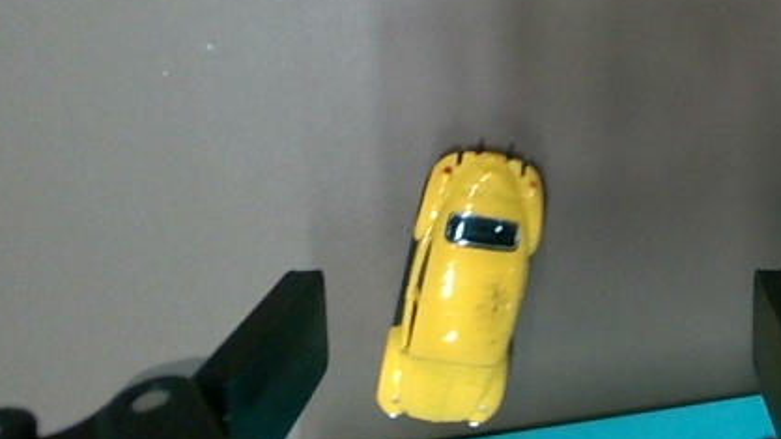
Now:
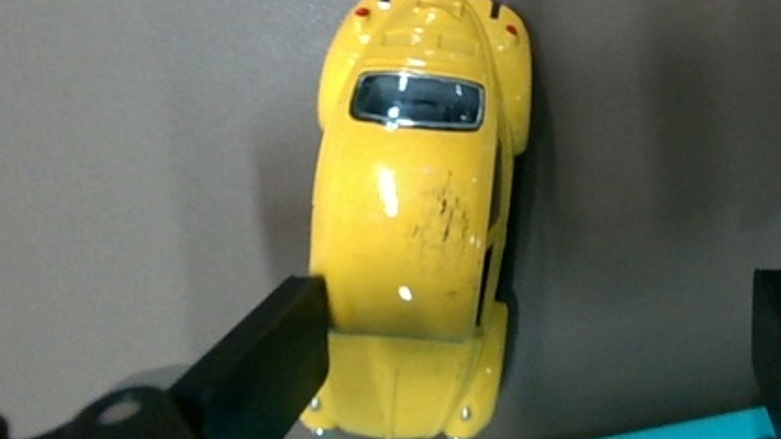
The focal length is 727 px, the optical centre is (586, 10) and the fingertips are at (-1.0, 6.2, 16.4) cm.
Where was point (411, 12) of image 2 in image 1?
[476, 172]
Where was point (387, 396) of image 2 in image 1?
[441, 397]
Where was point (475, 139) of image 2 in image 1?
[515, 255]
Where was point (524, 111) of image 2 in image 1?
[537, 231]
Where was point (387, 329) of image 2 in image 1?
[449, 360]
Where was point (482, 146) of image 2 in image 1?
[518, 259]
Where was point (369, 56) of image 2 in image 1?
[453, 202]
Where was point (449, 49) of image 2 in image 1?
[500, 199]
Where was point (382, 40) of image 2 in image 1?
[460, 191]
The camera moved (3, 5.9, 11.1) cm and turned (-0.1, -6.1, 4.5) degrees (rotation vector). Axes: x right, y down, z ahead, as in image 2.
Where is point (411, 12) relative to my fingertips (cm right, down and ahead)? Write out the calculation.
In image 1: (476, 172)
Lens distortion: small
Corrected for the turn = (476, 172) rotated by (0.1, 6.1, -4.5) degrees = (567, 174)
Disparity in y = 174 − 12 = 162 px
Pixels from centre = 174 − 10 = 164 px
Depth = (focal length × move down − pixels from centre × move ahead) ÷ disparity = (727 × 5.9 − 164 × 11.1) ÷ 162 = (4289.3 − 1820.4) ÷ 162 = 2468.9 ÷ 162 = 15.2 cm
Right of the camera = (x − centre x) × depth ÷ focal length = (411 − 586) × 15.2 ÷ 727 = -3.7 cm
Down from the camera = (y − centre y) × depth ÷ focal length = (12 − 10) × 15.2 ÷ 727 = 0.0 cm
Offset = (right, down, depth) − fingertips = (-3.7, 0.0, 15.2) − (-1.0, 6.2, 16.4) = (-2.7, -6.2, -1.2) cm
Between the fingers? no
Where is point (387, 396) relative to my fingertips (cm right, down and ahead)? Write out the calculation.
In image 1: (441, 397)
Lens distortion: small
Corrected for the turn = (441, 397) rotated by (0.1, 6.1, -4.5) degrees = (550, 397)
Disparity in x = 550 − 387 = 163 px
Pixels from centre = 550 − 586 = -36 px
Depth = (focal length × move right − pixels from centre × move ahead) ÷ disparity = (727 × 3 − (-36) × 11.1) ÷ 163 = (2181 − (-399.6)) ÷ 163 = 2580.6 ÷ 163 = 15.8 cm
Right of the camera = (x − centre x) × depth ÷ focal length = (387 − 586) × 15.8 ÷ 727 = -4.3 cm
Down from the camera = (y − centre y) × depth ÷ focal length = (396 − 10) × 15.8 ÷ 727 = 8.4 cm
Offset = (right, down, depth) − fingertips = (-4.3, 8.4, 15.8) − (-1.0, 6.2, 16.4) = (-3.3, 2.2, -0.6) cm
Between the fingers? no
